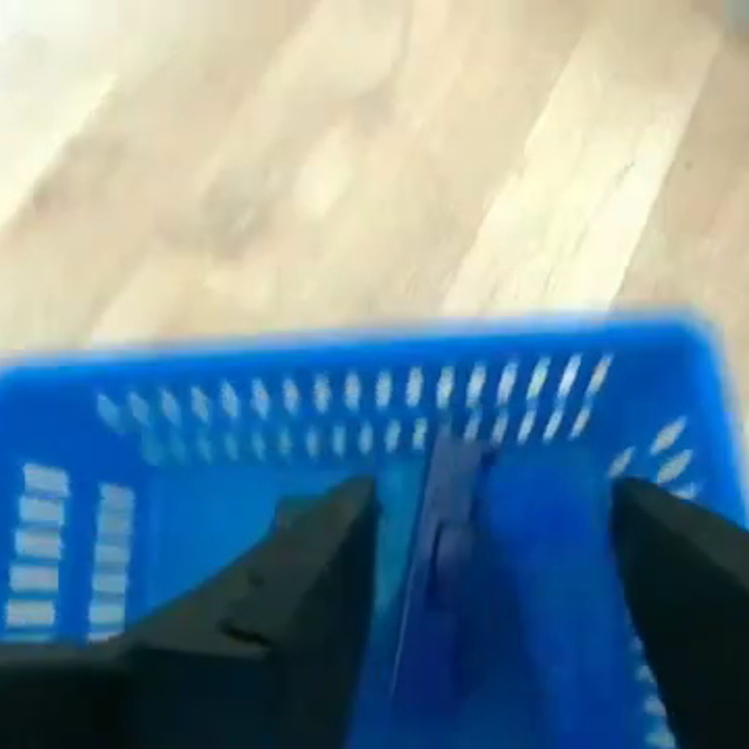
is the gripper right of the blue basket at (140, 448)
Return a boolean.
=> True
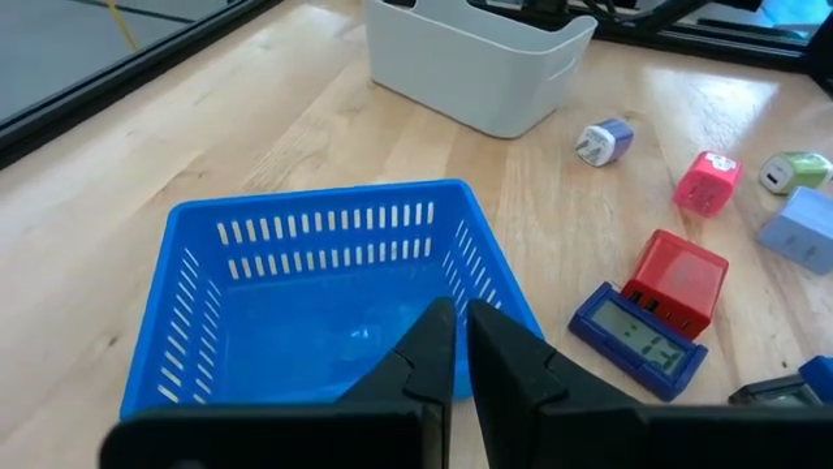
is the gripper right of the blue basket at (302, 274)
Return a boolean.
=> True
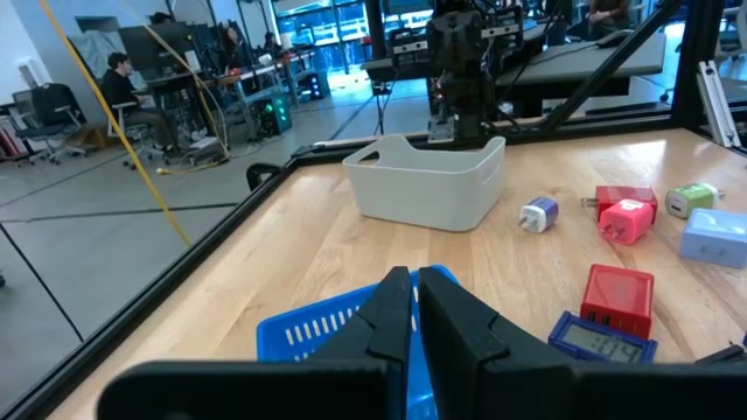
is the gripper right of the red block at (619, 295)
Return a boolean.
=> False
